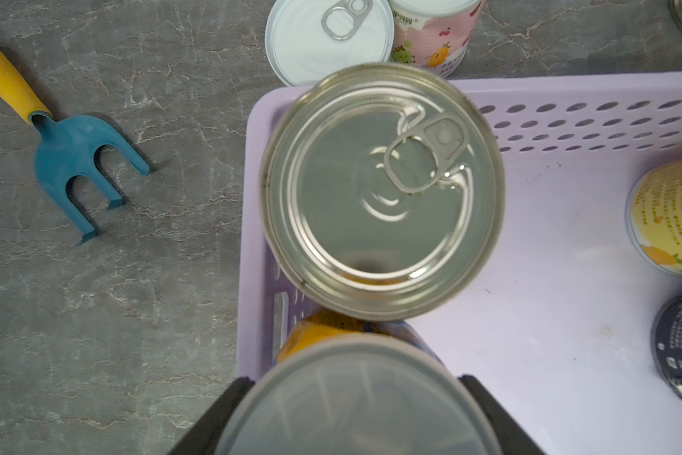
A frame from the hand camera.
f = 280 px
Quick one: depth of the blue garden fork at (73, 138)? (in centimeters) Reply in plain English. The blue garden fork at (73, 138) lies at roughly 22.4 cm from the camera.
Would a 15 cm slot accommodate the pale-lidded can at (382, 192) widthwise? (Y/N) Y
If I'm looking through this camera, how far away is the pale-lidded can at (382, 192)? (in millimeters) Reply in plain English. In this image, the depth of the pale-lidded can at (382, 192) is roughly 96 mm.
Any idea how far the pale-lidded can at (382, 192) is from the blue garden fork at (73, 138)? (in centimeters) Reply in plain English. The pale-lidded can at (382, 192) and the blue garden fork at (73, 138) sit about 27.0 cm from each other.
